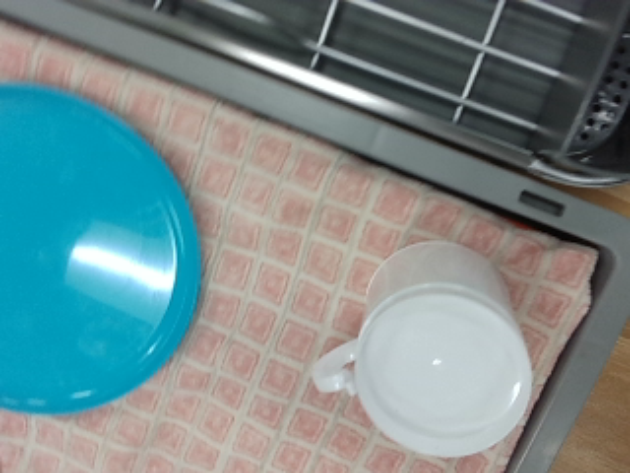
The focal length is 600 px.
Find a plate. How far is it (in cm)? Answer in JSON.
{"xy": [79, 247], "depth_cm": 31.2}
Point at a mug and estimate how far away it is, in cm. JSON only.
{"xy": [449, 371], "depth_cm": 23.3}
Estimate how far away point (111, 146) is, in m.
0.299
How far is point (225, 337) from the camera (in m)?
0.318
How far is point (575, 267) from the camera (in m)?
0.278
